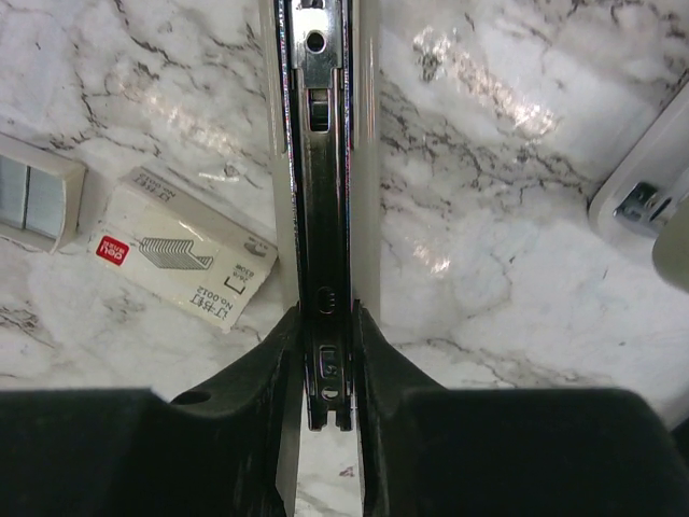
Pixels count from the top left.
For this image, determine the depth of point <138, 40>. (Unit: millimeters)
I'd estimate 122 mm.
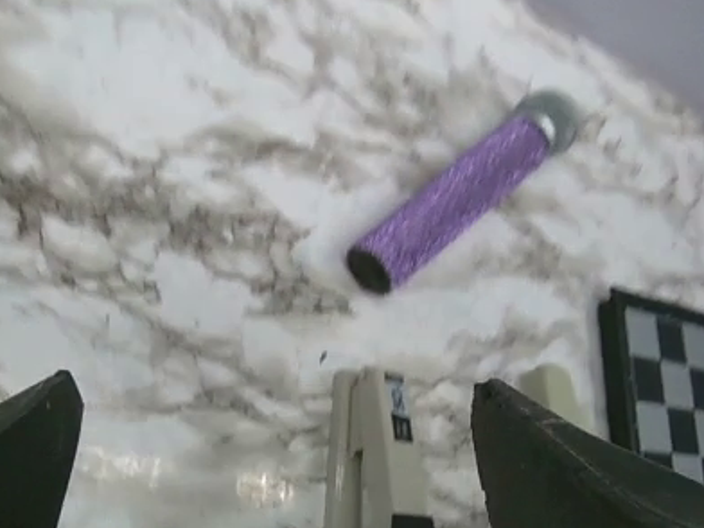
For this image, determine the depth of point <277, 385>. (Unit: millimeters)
I'd estimate 382 mm.
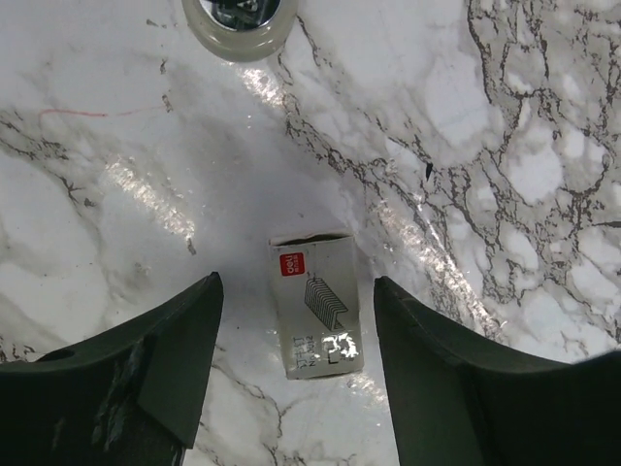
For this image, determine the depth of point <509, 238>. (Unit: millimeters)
I'd estimate 157 mm.
